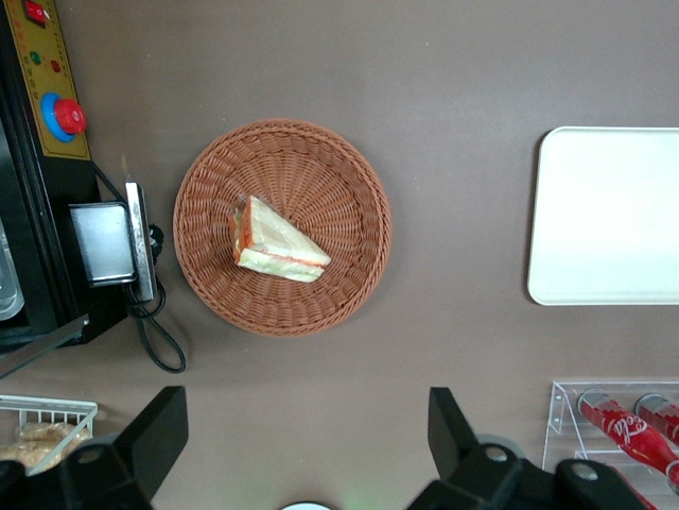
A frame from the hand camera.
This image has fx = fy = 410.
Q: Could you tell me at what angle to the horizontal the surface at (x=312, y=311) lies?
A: Approximately 53 deg.
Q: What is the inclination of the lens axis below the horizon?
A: Approximately 80 deg.
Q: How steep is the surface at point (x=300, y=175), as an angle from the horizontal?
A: Approximately 3 deg.
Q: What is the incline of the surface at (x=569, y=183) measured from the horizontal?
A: Approximately 0 deg.
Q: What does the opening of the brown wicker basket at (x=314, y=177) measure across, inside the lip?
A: Approximately 27 centimetres.
